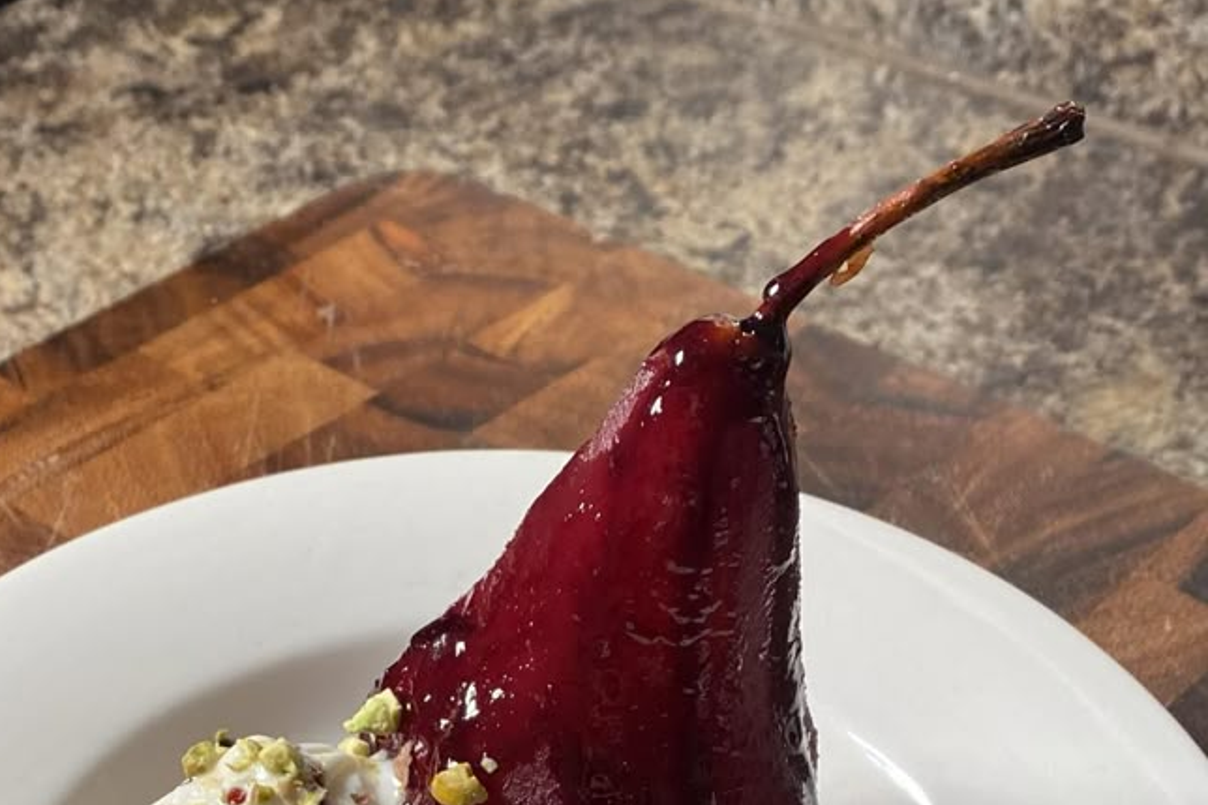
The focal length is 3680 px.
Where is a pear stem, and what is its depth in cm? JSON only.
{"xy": [912, 205], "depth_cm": 38.6}
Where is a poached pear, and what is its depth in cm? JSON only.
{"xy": [646, 667], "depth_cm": 40.6}
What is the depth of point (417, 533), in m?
0.477
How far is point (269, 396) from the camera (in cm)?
54.4
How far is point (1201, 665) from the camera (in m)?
0.496
